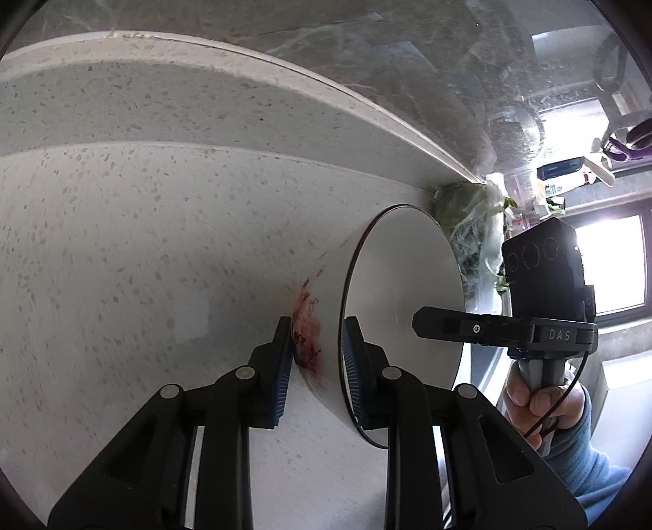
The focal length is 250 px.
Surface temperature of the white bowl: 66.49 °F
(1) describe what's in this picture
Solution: A black two-fingered gripper is at the rim of a white bowl with a dark rim and a red pattern on a speckled white counter, with a hand holding a black device on the right.
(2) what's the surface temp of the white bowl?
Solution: The white bowl's surface temperature is 66.49 °F.
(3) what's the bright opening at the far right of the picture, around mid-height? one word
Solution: Window
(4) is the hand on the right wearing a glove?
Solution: No, the hand is bare.
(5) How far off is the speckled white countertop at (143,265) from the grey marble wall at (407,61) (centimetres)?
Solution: 16.4 centimeters
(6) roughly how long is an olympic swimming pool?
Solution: 50 metres
